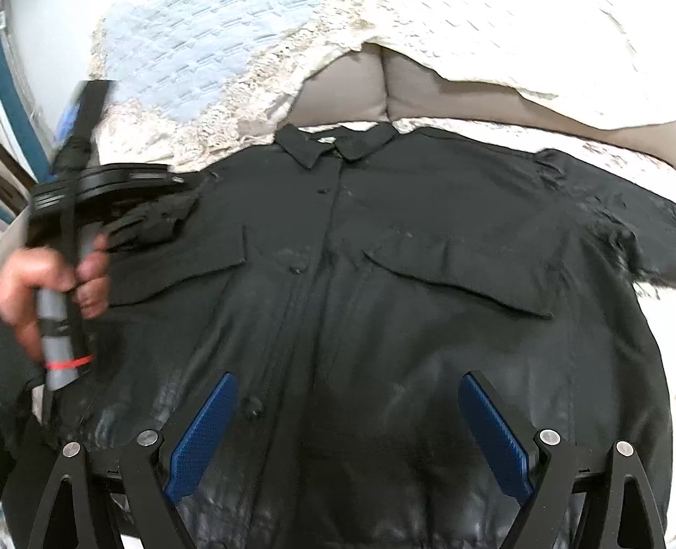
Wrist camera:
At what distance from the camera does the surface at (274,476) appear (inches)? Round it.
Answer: I'd estimate 6 inches.
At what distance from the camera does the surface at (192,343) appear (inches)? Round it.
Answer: I'd estimate 8 inches.
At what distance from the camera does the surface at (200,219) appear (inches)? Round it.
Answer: I'd estimate 15 inches.
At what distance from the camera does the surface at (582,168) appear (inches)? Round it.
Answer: I'd estimate 11 inches.
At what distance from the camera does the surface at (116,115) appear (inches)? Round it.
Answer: I'd estimate 21 inches.
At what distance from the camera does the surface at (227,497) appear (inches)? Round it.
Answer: I'd estimate 5 inches.
